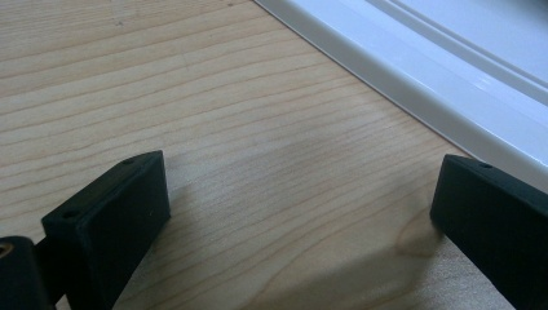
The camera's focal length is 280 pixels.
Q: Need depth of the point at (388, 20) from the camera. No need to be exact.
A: 139 millimeters
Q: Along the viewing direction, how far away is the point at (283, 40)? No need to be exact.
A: 134 millimeters
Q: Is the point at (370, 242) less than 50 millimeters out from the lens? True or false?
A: false
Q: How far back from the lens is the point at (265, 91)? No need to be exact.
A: 121 millimeters
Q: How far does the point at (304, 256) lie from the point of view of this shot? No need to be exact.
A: 93 millimeters
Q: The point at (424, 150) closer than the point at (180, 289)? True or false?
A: false
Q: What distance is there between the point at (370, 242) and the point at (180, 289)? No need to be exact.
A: 64 millimeters
